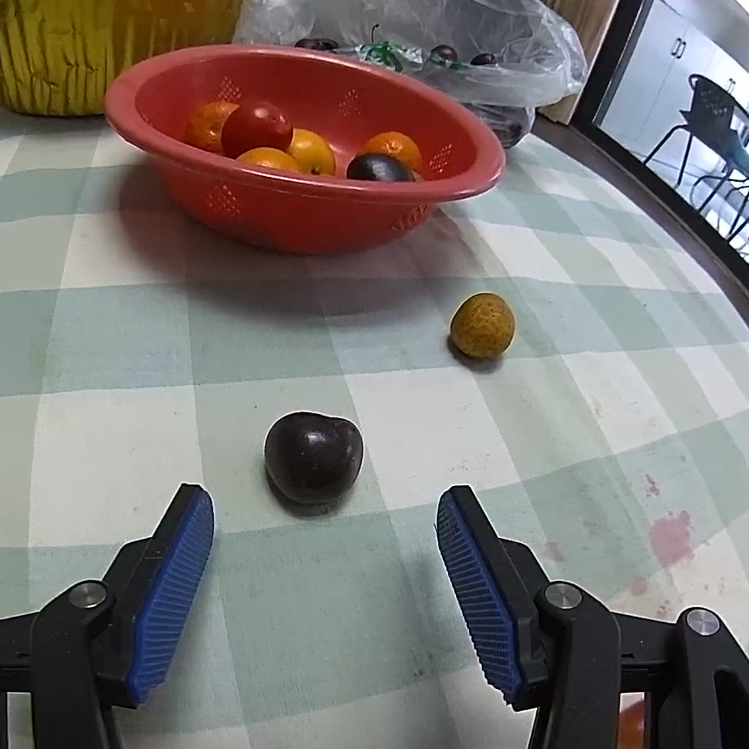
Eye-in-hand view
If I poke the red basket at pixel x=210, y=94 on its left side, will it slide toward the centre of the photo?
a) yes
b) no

a

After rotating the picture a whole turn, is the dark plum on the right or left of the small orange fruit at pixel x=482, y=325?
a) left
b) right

a

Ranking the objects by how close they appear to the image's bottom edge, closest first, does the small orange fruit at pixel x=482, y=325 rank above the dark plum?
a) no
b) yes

a

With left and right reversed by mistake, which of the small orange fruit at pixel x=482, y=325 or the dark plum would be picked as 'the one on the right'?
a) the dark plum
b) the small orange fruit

a

